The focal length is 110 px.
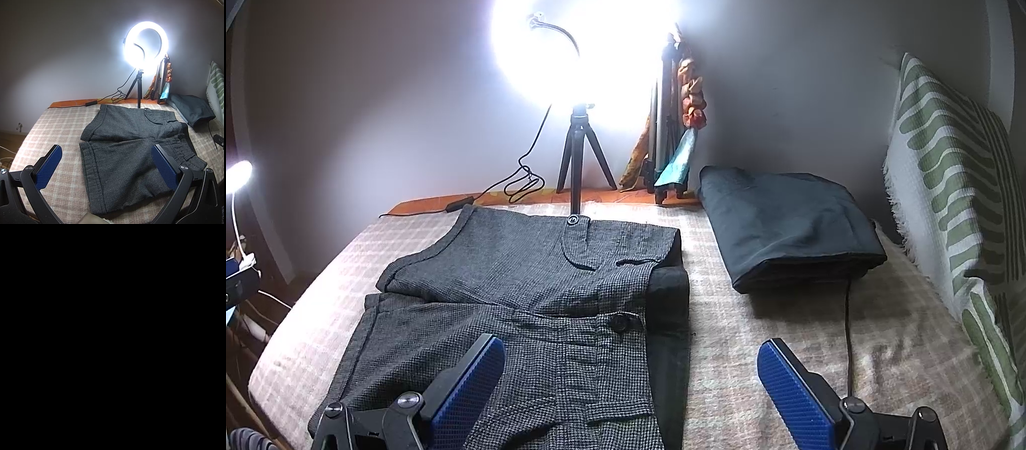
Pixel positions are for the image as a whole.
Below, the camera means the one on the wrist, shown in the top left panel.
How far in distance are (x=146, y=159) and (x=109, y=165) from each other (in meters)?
0.109

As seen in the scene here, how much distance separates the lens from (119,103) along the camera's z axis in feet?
1.959

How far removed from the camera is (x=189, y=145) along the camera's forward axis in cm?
31.4

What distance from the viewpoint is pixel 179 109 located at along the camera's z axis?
0.499 metres

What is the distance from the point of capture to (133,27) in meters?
0.326

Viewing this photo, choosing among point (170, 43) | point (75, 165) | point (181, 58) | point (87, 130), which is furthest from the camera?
point (181, 58)

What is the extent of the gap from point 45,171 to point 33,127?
0.473 meters

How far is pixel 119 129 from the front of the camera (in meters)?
0.374

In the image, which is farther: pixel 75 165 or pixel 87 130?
pixel 87 130

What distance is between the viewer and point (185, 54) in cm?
52.0

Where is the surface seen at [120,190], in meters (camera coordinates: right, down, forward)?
(0.022, 0.181, 0.196)

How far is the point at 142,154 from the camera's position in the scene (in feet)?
0.909

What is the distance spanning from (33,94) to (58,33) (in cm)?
43.8

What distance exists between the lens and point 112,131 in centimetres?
36.0

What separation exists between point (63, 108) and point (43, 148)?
0.282 m

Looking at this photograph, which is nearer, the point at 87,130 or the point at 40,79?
the point at 87,130

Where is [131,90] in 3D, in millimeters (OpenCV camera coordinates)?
(114, -128, 613)
